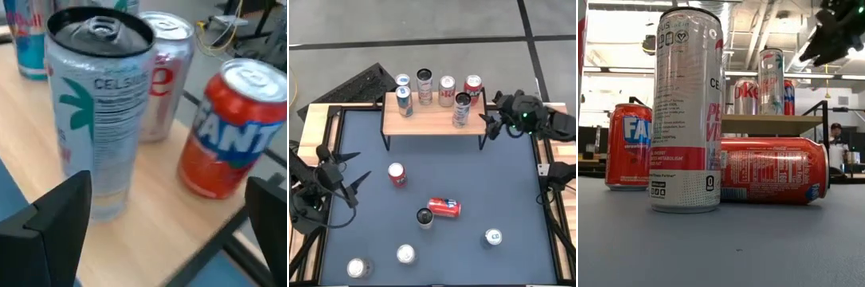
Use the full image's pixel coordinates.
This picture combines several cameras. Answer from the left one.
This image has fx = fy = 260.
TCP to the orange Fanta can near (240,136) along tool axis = 80 millimeters
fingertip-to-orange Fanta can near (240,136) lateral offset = 55 millimeters to the right
